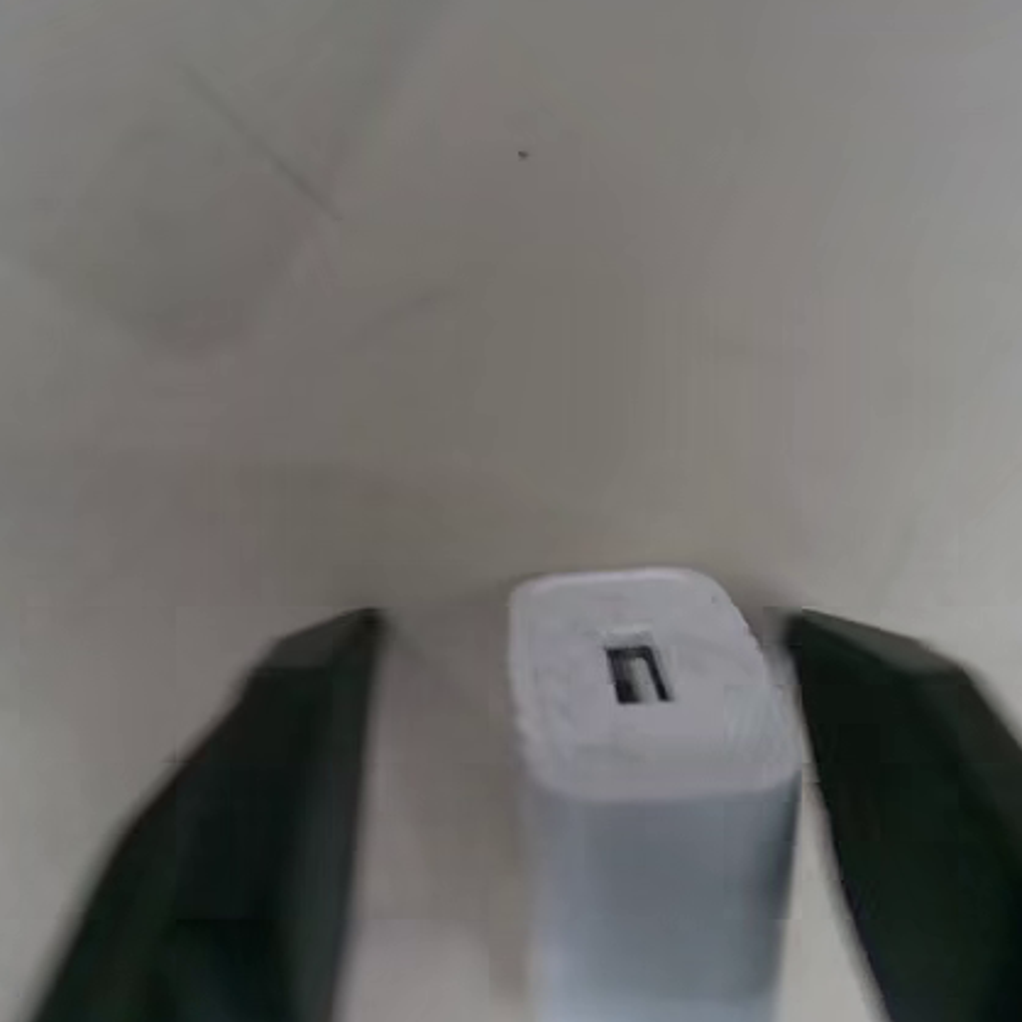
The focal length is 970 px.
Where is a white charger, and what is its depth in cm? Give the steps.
Pixel: (654, 810)
Edges: (531, 871), (792, 852)
Apparent size = sqrt((792 - 531)**2 + (871 - 852)**2) = 262 px
Real size ~ 2.2 cm
Depth = focal length * real size / apparent size = 970 * 2.2 / 262 = 8.1 cm
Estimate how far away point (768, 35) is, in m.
0.079
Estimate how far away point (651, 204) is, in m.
0.085
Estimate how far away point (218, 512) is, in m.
0.097
